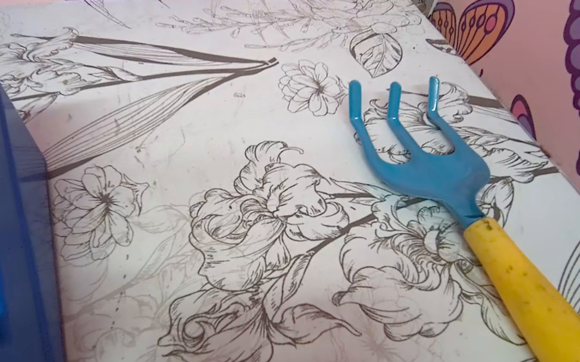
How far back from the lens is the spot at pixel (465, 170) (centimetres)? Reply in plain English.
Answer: 24 centimeters or so.
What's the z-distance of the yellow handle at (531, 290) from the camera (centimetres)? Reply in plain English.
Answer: About 18 centimeters.
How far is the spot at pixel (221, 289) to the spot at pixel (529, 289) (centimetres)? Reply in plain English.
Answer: Straight line: 14 centimeters.
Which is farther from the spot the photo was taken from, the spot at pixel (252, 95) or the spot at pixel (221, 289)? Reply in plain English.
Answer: Probably the spot at pixel (252, 95).
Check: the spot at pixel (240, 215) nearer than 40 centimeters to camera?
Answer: Yes.
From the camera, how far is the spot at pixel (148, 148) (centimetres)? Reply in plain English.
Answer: About 23 centimeters.
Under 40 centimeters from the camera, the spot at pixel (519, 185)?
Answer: Yes.
